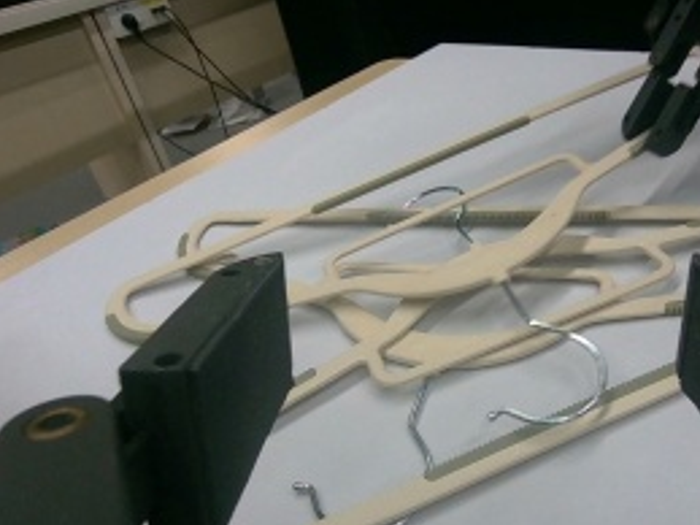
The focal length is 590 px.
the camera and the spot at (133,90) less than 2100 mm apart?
yep
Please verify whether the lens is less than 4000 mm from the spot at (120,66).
yep
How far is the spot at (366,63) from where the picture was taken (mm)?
about 1497 mm
